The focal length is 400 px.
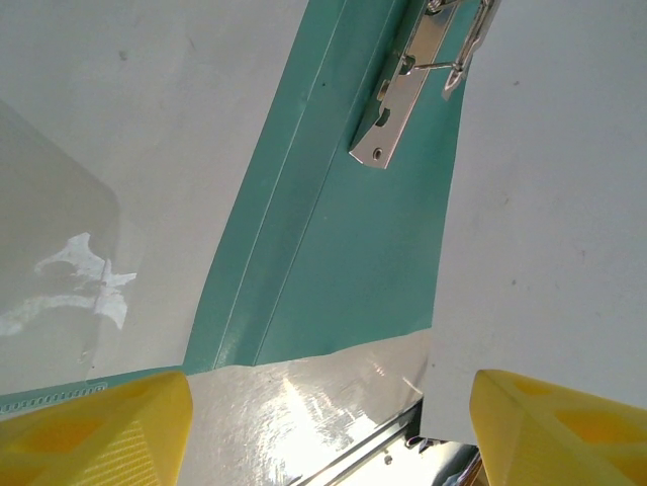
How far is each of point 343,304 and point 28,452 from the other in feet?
0.55

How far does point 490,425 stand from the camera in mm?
83

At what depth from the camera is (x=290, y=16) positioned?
0.400ft

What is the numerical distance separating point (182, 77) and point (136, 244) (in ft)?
0.17

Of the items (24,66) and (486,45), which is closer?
(24,66)

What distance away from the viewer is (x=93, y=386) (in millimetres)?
136

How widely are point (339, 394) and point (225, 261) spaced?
0.16 meters

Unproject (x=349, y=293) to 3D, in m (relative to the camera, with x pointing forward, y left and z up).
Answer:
(0.219, -0.014, -0.028)

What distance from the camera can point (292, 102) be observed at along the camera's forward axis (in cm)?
13.7

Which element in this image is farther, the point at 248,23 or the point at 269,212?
the point at 269,212

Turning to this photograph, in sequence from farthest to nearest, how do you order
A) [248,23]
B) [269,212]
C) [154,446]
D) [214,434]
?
1. [214,434]
2. [269,212]
3. [248,23]
4. [154,446]

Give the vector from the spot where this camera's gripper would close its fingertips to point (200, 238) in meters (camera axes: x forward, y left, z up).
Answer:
(0.044, 0.044, 0.036)

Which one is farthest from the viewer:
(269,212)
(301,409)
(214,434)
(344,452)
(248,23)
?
(344,452)

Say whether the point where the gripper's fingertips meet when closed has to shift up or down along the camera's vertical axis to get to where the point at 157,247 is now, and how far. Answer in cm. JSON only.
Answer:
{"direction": "up", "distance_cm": 3.3}

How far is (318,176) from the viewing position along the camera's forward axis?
0.16 meters

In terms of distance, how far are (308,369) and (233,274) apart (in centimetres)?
10.0

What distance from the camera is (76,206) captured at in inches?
4.19

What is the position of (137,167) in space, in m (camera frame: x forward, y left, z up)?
(0.112, 0.053, 0.021)

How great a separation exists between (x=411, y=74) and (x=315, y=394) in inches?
7.54

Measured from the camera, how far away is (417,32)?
0.15 metres

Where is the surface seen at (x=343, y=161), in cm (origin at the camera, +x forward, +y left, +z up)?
(16.7, -0.8, 3.4)

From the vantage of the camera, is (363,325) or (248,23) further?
(363,325)

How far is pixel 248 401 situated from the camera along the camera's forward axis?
204 millimetres

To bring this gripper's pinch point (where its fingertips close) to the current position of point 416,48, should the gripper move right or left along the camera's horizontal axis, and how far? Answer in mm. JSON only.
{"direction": "right", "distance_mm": 35}

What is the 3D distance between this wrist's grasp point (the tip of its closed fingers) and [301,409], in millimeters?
169

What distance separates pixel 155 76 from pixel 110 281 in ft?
0.21

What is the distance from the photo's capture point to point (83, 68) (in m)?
0.09
